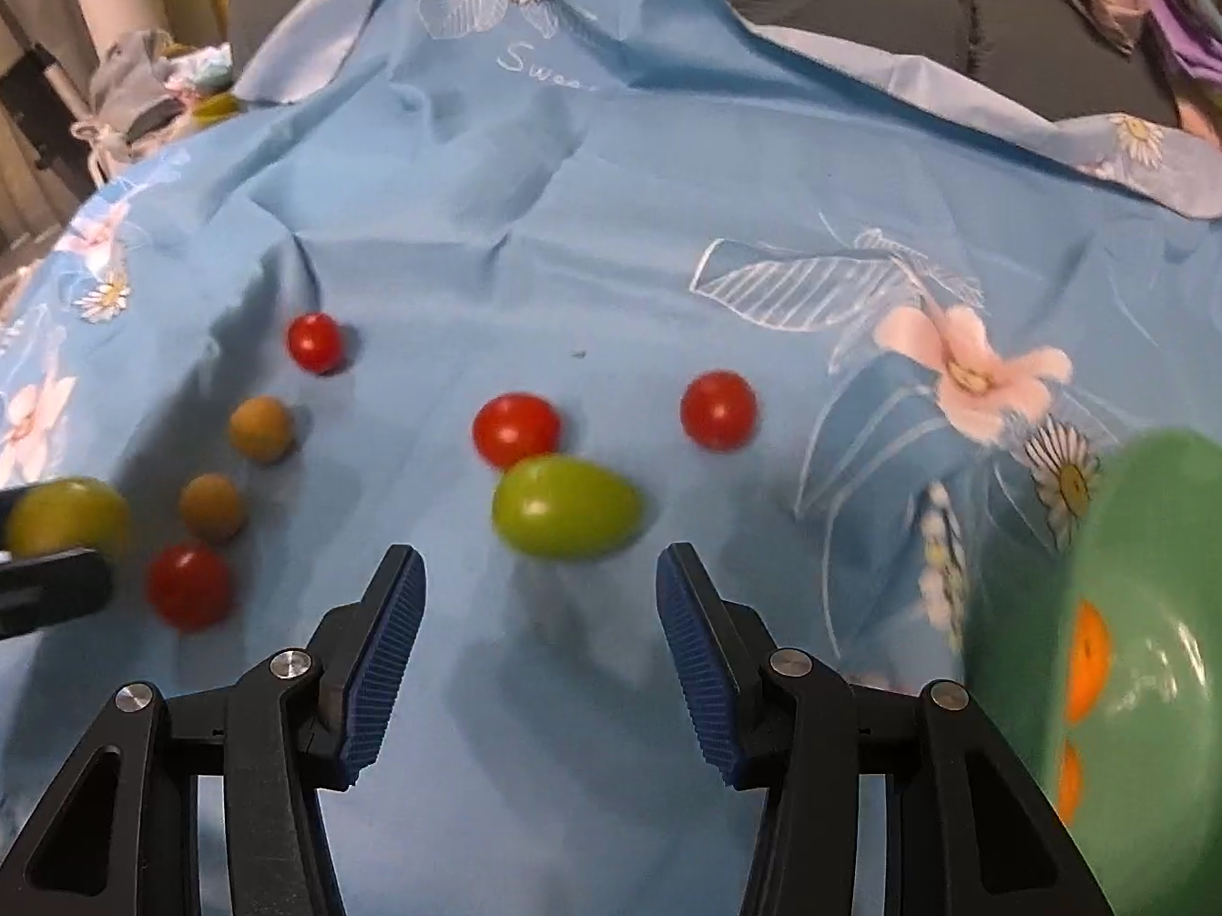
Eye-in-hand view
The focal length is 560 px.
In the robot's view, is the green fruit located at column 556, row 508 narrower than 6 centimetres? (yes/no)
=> yes
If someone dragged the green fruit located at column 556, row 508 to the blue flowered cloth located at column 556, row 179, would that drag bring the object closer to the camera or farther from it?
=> farther
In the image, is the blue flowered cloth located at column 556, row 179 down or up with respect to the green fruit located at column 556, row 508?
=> up
